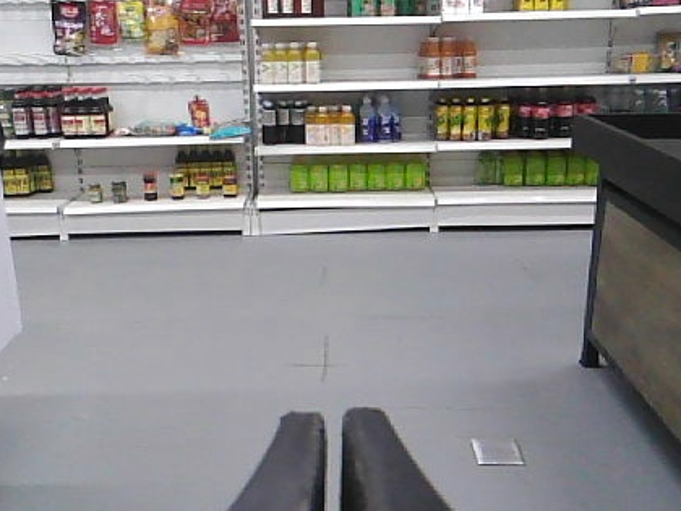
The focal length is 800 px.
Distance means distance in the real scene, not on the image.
So how far is point x=328, y=179 from point x=274, y=205?

approximately 0.32 metres

So how far is point x=367, y=128 from point x=237, y=240?

approximately 0.84 metres

So how far is point x=448, y=62 from point x=227, y=352?

approximately 2.03 metres

am i right that point x=367, y=128 is further from camera than point x=227, y=352

yes

